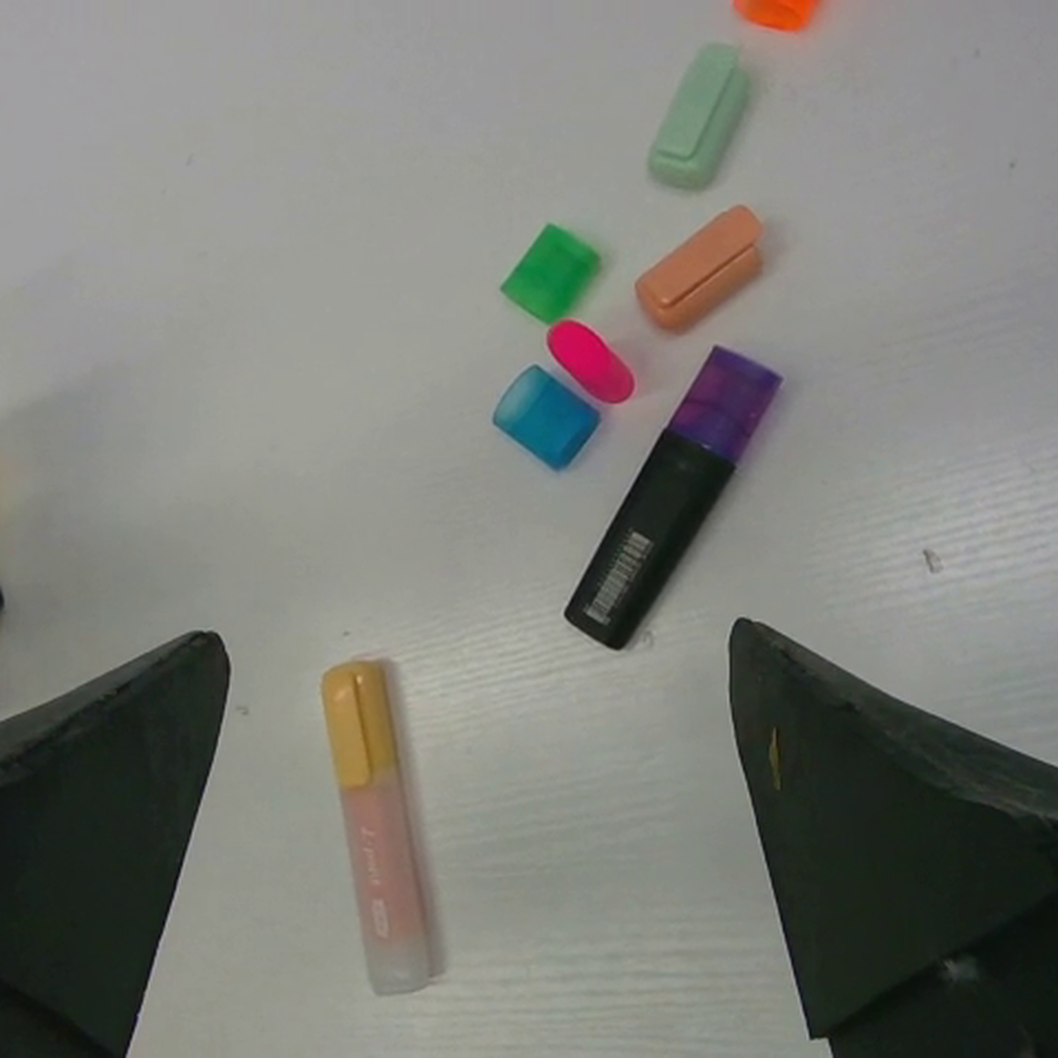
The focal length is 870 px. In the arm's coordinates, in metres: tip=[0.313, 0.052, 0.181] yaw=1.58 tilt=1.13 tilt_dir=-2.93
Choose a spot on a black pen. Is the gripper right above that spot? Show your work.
Black pen: at (655, 519)
Spot straight below the gripper: (680, 682)
Gap right in the picture ≈ -0.002 m
Gap up in the picture ≈ 0.052 m
Picture right, in the arm's axes = (cos(yaw), sin(yaw)) = (cos(1.58), sin(1.58)) = (-0.009, 1.000)
Picture up, in the arm's axes = (-sin(yaw), cos(yaw)) = (-1.000, -0.009)
Move = gap right · picture right + gap up · picture up = -0.002 · (-0.009, 1.000) + 0.052 · (-1.000, -0.009) = (-0.052, -0.002) m
New position = tip + move = (0.313, 0.052) + (-0.052, -0.002) = (0.261, 0.050) m
Distance to move = √((-0.052)² + (-0.002)²) = 0.052 m
Lined up (within 0.02 m)? 0.052 ≥ 0.02, so no
